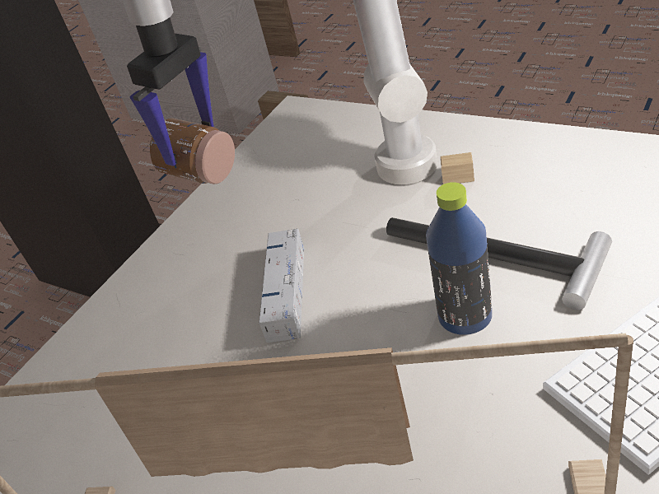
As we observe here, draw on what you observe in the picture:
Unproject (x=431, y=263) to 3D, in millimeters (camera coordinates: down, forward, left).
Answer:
(18, 778, -111)

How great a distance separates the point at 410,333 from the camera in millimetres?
841

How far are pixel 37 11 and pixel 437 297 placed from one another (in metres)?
1.455

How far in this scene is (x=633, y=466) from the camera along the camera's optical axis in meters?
0.665

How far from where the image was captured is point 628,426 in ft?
2.223

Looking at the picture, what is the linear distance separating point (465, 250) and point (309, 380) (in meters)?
0.319

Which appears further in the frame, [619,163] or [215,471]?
[619,163]

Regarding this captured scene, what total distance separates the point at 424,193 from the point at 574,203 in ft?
0.676

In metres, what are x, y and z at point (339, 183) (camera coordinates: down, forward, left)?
(-0.098, 1.092, -0.016)

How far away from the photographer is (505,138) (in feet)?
3.580

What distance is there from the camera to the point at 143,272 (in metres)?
1.025

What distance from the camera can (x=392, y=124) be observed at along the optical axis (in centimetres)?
100.7

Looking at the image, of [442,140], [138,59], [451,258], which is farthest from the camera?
[442,140]

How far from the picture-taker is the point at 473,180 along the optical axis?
102.6cm

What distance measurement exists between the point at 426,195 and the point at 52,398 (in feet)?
1.859

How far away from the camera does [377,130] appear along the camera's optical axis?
46.46 inches

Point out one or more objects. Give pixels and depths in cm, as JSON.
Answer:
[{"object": "jar", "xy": [196, 152], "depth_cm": 94.1}, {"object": "box", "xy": [282, 286], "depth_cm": 88.8}, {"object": "hammer", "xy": [535, 258], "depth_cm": 86.0}, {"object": "bottle", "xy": [459, 263], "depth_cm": 74.8}]

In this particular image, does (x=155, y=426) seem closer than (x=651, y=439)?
Yes
